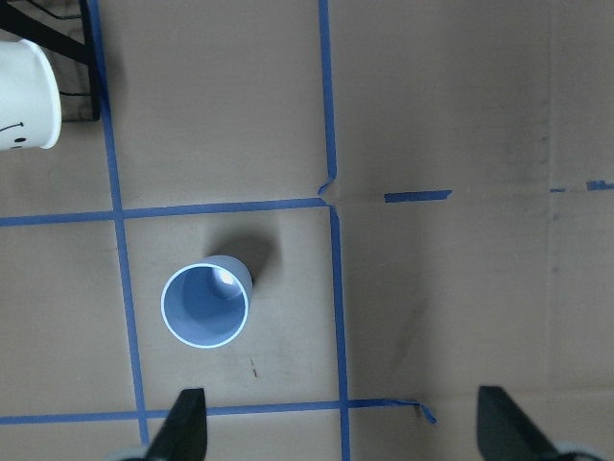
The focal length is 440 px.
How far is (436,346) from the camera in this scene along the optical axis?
0.514 m

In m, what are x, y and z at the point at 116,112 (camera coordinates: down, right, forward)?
(-0.126, -0.210, 0.479)

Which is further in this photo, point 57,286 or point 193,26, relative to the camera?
point 57,286

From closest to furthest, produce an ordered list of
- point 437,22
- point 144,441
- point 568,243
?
point 437,22 < point 568,243 < point 144,441

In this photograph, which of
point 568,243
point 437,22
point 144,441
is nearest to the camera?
point 437,22

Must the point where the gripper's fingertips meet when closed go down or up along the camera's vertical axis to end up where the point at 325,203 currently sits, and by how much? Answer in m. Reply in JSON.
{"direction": "up", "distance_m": 0.088}

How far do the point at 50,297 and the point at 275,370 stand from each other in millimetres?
273

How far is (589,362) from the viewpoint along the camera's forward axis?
51.6 cm

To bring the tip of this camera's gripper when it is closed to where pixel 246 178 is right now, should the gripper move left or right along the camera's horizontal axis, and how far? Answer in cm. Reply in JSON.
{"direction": "left", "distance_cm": 8.4}

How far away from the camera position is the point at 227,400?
526mm

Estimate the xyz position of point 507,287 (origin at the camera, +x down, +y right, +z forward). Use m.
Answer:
(0.066, 0.222, 0.504)

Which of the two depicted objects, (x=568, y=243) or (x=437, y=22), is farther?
(x=568, y=243)

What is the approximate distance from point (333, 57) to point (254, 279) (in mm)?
257

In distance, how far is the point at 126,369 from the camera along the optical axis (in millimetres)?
521

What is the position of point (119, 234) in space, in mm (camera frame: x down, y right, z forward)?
(6, -215, 499)

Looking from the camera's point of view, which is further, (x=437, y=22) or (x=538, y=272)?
(x=538, y=272)

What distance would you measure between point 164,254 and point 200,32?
243 millimetres

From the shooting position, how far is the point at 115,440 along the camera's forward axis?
1.751 feet

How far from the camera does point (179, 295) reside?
0.440 meters

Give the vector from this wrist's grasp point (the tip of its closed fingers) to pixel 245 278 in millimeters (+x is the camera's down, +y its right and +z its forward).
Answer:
(-11, -78, 282)

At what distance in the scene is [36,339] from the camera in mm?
516

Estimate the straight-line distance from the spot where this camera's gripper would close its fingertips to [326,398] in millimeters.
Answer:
390

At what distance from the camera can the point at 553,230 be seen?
0.494 metres

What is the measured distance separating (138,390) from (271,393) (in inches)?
6.22

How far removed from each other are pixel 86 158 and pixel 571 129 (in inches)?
20.80

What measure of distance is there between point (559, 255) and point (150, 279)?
46.4 cm

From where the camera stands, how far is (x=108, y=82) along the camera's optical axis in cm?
47.5
